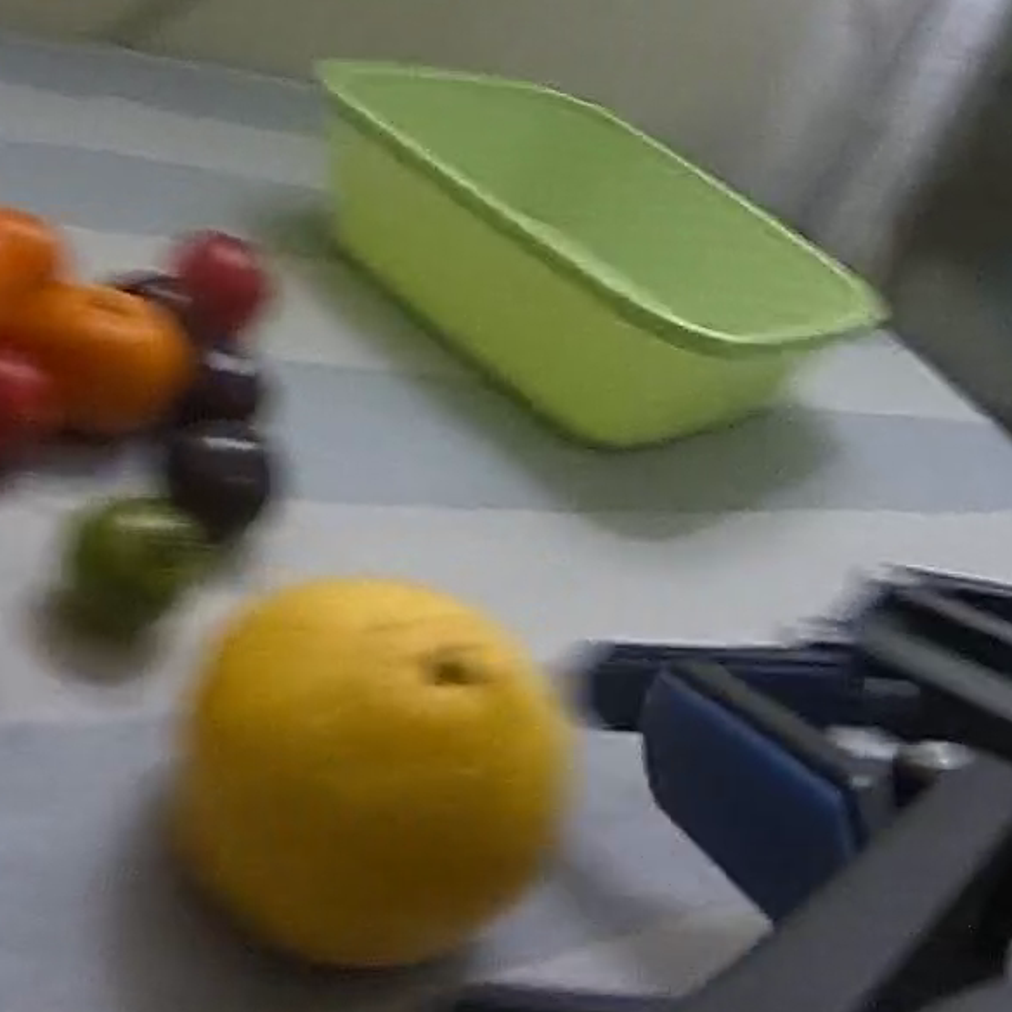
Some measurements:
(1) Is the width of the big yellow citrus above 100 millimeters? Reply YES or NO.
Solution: NO.
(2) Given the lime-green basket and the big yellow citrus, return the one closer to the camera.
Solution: The big yellow citrus.
